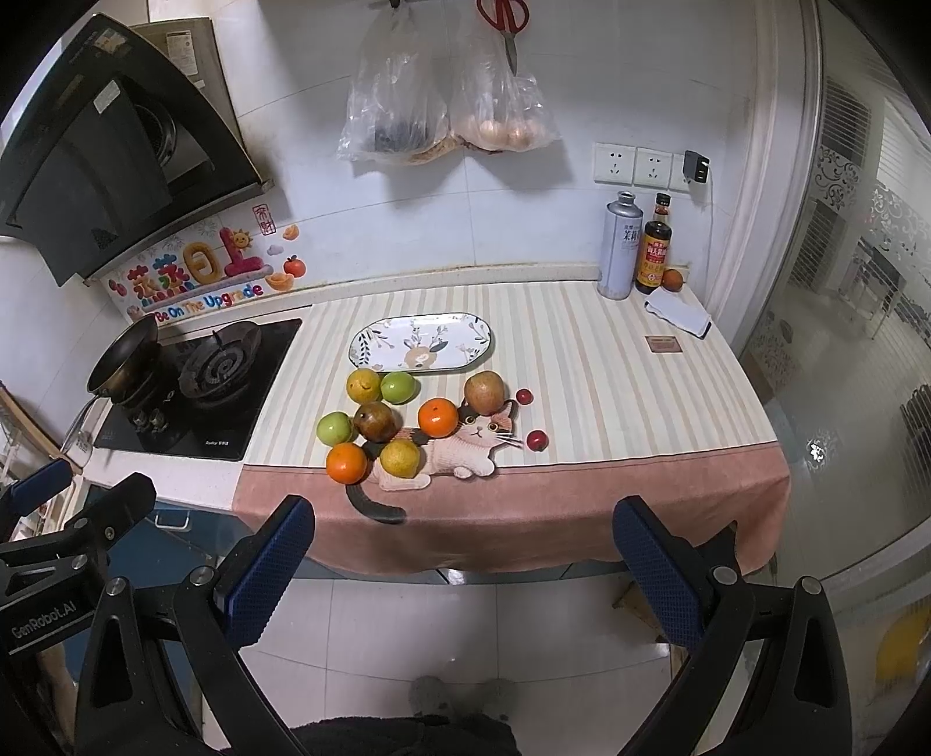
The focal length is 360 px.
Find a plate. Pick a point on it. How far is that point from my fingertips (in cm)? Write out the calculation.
Where the fingertips would meet: pixel (465, 494), depth ≈ 12.9 cm
Plate: pixel (447, 339), depth ≈ 70.6 cm
Forward = object depth - fingertip depth = 70.6 - 12.9 = 57.7 cm
Right of the fingertips ≈ -3.1 cm
Down from the fingertips ≈ -14.6 cm
Total distance = √(forward² + right² + down²) = √(57.7² + (-3.1)² + (-14.6)²) = 59.6 cm
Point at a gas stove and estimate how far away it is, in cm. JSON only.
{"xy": [198, 400], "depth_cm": 68.5}
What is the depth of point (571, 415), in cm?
57.1
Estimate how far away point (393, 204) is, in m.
0.681
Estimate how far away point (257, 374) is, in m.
0.716
